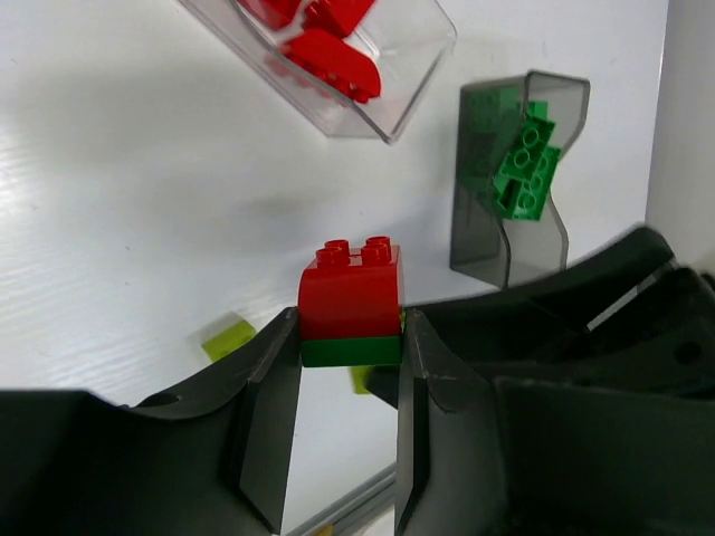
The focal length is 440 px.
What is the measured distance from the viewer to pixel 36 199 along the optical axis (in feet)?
0.684

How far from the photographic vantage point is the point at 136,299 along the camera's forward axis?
245 millimetres

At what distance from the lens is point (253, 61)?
25.1 cm

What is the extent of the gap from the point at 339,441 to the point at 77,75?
30.3 cm

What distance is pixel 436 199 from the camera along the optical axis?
35.9 centimetres

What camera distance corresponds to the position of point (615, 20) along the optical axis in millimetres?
444

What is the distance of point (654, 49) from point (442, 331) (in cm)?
50.9

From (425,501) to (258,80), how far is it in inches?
9.75

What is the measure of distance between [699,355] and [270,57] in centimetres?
24.8

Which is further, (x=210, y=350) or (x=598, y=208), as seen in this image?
(x=598, y=208)

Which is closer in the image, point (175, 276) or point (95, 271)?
point (95, 271)

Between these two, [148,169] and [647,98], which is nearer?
[148,169]

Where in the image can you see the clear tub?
(416,69)

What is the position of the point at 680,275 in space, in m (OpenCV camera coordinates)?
(0.122, 0.001, 0.163)

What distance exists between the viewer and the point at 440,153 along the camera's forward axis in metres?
0.351

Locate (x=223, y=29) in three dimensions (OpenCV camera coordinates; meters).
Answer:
(-0.073, -0.133, 0.238)

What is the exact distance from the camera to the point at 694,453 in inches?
1.23

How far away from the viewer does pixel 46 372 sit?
0.228 metres
